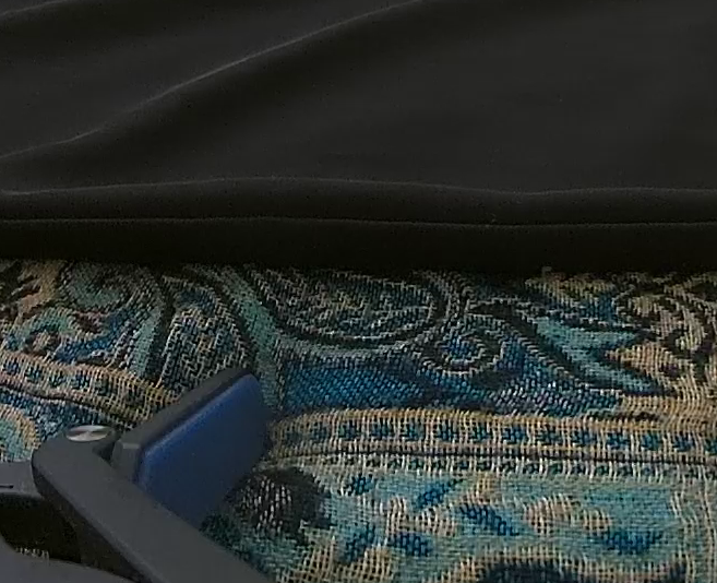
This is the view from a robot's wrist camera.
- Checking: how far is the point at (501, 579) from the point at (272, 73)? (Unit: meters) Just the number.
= 0.159
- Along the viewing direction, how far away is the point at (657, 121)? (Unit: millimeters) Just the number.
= 212
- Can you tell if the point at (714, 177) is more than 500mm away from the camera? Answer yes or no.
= No
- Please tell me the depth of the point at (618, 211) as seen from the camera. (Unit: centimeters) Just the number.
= 16.7
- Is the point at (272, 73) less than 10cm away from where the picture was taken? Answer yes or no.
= No
